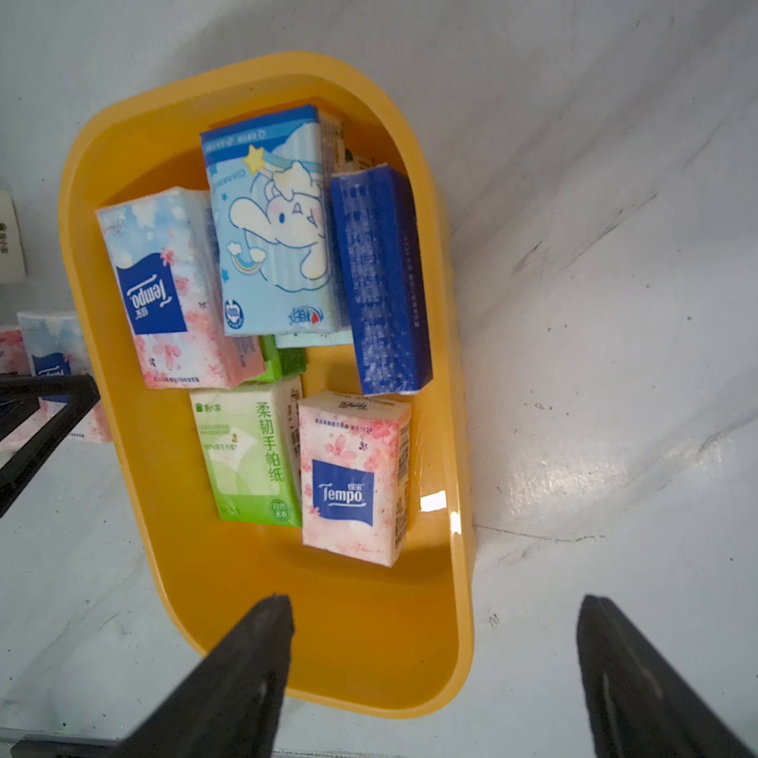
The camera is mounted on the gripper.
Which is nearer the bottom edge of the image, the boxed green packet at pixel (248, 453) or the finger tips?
the finger tips

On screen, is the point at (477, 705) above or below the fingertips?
below

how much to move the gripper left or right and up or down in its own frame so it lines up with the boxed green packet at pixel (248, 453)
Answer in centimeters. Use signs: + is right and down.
[-9.7, 4.1]

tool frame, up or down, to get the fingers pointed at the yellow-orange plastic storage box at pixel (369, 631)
down

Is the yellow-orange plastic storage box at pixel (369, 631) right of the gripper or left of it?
left

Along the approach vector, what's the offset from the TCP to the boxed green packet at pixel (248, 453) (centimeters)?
11.5

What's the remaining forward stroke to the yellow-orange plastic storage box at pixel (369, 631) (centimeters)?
8.0

